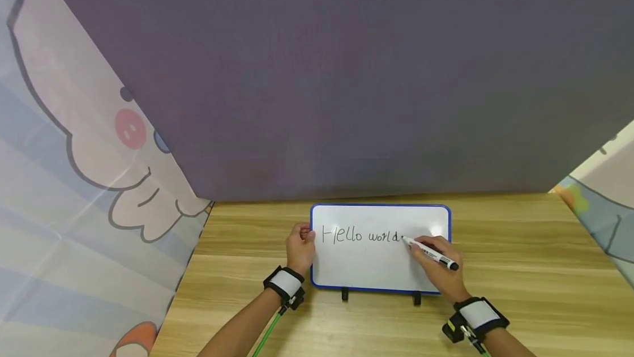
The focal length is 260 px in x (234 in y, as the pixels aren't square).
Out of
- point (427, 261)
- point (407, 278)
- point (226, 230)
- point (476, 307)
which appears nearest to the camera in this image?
point (476, 307)

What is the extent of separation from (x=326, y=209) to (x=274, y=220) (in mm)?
225

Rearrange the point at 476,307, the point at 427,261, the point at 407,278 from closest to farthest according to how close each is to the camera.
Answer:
the point at 476,307
the point at 427,261
the point at 407,278

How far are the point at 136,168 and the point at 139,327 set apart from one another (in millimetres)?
351

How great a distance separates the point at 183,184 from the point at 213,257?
0.738ft

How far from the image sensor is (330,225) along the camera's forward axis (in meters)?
0.579

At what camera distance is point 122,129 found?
1.526 ft

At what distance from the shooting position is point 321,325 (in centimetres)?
54.7

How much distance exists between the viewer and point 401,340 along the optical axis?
514 millimetres

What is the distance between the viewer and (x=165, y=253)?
0.578 m

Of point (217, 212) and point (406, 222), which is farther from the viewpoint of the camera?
point (217, 212)

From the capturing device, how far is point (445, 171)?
659 millimetres

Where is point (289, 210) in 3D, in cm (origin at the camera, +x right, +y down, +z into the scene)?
(-8.3, 10.8, 76.9)

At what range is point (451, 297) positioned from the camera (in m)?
0.444

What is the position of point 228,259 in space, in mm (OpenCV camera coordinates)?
(-229, 233, 648)

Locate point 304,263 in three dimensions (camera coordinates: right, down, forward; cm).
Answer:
(-2.4, 18.4, 49.2)

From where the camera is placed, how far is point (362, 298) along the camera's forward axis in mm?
567

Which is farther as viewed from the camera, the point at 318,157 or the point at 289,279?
the point at 318,157

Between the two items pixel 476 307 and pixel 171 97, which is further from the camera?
pixel 171 97

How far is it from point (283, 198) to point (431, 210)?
0.390 metres

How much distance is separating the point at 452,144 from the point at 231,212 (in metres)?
0.634

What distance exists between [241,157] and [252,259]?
0.288 meters

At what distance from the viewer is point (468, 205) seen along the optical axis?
2.333ft
